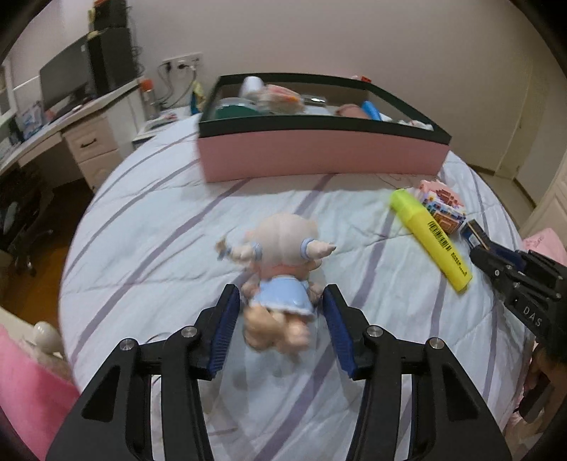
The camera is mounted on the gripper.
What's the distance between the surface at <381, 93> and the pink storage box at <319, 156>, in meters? 0.246 m.
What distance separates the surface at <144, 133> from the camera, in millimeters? 893 mm.
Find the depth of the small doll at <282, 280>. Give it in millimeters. 107 mm.
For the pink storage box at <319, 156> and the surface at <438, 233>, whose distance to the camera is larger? The pink storage box at <319, 156>.
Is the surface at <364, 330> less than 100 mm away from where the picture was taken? Yes.
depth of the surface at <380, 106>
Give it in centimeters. 30.2 cm.
